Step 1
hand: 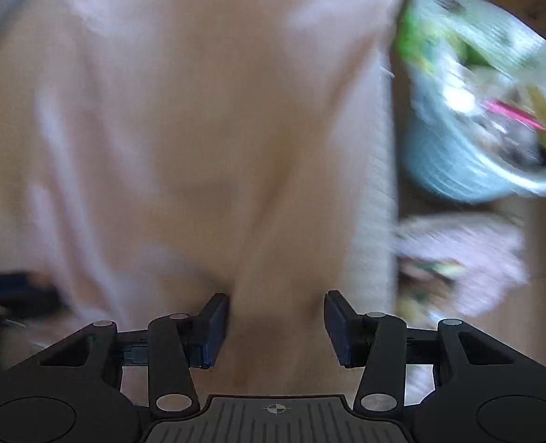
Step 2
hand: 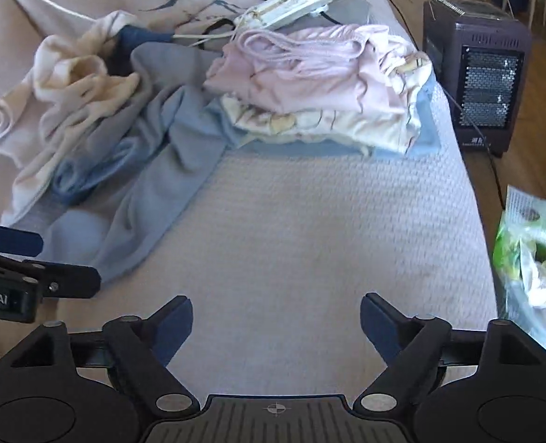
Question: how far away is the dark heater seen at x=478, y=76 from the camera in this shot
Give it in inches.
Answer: 28.0 in.

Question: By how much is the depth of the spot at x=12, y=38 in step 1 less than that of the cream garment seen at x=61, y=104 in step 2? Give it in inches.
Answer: 5.3 in.

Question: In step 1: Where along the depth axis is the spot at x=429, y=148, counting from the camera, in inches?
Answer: 15.5 in.

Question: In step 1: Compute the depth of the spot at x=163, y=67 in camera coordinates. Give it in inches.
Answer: 7.7 in.

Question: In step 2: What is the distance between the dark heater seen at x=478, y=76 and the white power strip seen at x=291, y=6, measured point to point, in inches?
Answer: 20.7 in.

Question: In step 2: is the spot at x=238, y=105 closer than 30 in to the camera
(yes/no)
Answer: Yes.

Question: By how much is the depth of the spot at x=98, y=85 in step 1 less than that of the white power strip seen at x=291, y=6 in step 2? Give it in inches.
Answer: 12.1 in.

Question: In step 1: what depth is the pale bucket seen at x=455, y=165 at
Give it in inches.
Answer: 13.7 in.

